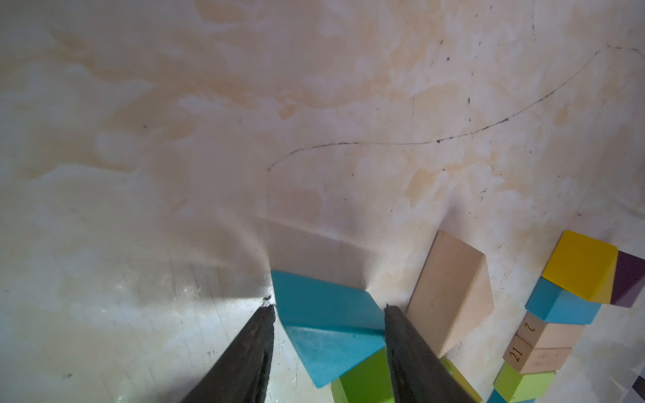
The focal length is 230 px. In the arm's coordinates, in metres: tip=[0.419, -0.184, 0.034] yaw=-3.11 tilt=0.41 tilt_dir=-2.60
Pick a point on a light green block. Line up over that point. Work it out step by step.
Light green block: pixel (518, 388)
Where the gripper would land: (324, 320)
Gap right in the picture: about 0.183 m
Gap up in the picture: about -0.136 m
Picture right, in the arm's axes = (cos(yaw), sin(yaw)) = (cos(-3.11), sin(-3.11)) = (-1.000, -0.032)
Picture up, in the arm's axes = (-sin(yaw), cos(yaw)) = (0.032, -1.000)
Move = gap right * picture right + gap up * picture up = 0.183 * (-1.000, -0.032) + (-0.136) * (0.032, -1.000) = (-0.187, 0.130) m
Goal = tip + move = (0.419, -0.184) + (-0.187, 0.130) = (0.232, -0.054) m
Distance to move = sqrt((-0.187)^2 + 0.130^2) = 0.228 m
Lined up before the move (within 0.02 m)? 0.228 >= 0.02, so no
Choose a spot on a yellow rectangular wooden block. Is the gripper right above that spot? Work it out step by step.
Yellow rectangular wooden block: pixel (581, 266)
Where the gripper would land: (324, 320)
Gap right in the picture: about 0.207 m
Gap up in the picture: about -0.024 m, after correcting for the viewing angle (in raw pixels, the point is above the landing spot)
Picture right, in the arm's axes = (cos(yaw), sin(yaw)) = (cos(-3.11), sin(-3.11)) = (-1.000, -0.032)
Picture up, in the arm's axes = (-sin(yaw), cos(yaw)) = (0.032, -1.000)
Move = gap right * picture right + gap up * picture up = 0.207 * (-1.000, -0.032) + (-0.024) * (0.032, -1.000) = (-0.208, 0.017) m
Goal = tip + move = (0.419, -0.184) + (-0.208, 0.017) = (0.211, -0.167) m
Distance to move = sqrt((-0.208)^2 + 0.017^2) = 0.209 m
Lined up (within 0.02 m)? 0.209 >= 0.02, so no
